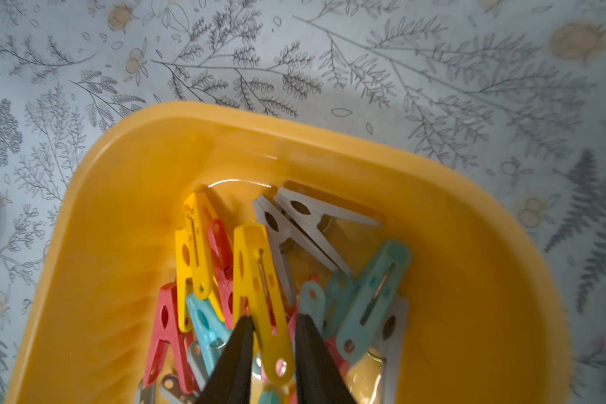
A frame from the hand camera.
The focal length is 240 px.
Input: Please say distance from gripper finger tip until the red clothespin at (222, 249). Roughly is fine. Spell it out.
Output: fifty millimetres
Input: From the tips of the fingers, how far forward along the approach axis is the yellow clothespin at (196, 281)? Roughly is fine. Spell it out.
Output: thirty-three millimetres
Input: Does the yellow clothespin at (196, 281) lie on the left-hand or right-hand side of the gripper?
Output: left
